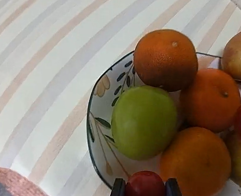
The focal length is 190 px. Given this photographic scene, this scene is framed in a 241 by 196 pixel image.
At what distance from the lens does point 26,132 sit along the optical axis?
0.172m

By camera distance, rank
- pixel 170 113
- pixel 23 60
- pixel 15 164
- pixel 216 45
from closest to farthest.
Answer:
pixel 170 113
pixel 15 164
pixel 23 60
pixel 216 45

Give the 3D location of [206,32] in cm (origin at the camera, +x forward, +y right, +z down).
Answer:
(23.9, 11.7, -9.7)

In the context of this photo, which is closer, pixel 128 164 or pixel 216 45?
pixel 128 164

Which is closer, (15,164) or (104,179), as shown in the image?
(104,179)

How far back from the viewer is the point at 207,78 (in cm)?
15.5

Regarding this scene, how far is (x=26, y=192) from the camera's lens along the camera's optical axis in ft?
0.507

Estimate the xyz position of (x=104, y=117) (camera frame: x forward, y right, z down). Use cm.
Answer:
(16.6, -1.4, 1.6)

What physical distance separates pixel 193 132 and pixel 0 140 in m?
0.186

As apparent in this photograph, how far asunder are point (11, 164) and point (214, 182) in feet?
0.617

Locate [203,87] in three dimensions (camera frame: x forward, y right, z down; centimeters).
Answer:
(15.2, 7.1, -1.1)

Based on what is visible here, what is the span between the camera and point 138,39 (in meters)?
0.218

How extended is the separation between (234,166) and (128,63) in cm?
13.8

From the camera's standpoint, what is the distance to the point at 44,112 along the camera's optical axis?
180 millimetres

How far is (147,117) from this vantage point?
0.131 metres

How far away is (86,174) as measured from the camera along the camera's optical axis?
0.168 meters

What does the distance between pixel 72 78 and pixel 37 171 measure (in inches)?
3.89

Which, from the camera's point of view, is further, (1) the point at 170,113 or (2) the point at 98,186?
(2) the point at 98,186

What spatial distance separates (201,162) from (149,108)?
0.184ft

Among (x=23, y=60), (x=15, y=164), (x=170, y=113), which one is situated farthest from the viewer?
(x=23, y=60)

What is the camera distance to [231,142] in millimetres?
151

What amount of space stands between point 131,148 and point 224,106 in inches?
3.46

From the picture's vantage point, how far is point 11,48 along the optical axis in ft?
0.642
